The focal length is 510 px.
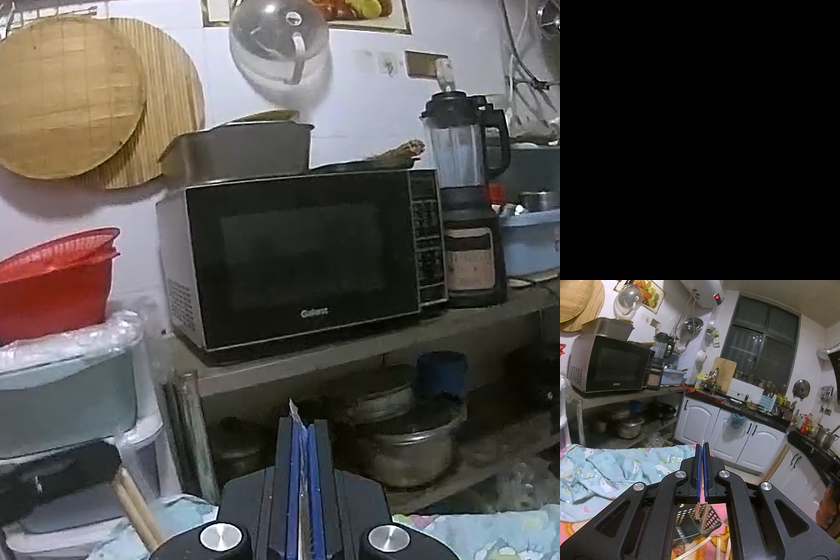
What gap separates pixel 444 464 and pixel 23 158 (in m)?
1.082

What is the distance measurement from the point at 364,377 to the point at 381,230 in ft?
1.399

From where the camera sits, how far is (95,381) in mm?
756

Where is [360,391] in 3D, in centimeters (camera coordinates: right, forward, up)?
(16.6, 104.9, -23.4)

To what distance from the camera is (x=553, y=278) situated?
1119 millimetres

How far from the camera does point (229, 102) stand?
3.756 feet

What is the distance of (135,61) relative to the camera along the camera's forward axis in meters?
1.026

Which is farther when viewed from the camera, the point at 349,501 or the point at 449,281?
the point at 449,281

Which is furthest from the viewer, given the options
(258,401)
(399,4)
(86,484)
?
(399,4)

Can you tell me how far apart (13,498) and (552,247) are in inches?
48.29

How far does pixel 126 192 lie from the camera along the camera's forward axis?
107.1 centimetres

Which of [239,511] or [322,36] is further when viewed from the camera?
[322,36]

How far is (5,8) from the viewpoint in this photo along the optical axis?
0.932 m

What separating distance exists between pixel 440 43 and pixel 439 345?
87.7 centimetres

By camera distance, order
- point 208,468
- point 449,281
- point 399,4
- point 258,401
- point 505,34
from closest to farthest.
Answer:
1. point 208,468
2. point 449,281
3. point 258,401
4. point 399,4
5. point 505,34

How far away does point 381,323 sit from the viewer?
91.0 cm

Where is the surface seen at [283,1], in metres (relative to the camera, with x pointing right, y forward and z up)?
(0.003, 1.095, 0.666)

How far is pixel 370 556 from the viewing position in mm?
74

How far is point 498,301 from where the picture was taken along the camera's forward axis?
985mm

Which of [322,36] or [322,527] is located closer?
[322,527]

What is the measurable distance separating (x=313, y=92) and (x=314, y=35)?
155 mm

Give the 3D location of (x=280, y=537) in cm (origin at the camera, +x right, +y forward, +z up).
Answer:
(0.0, 8.2, -4.5)

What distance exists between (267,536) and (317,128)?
4.004 ft
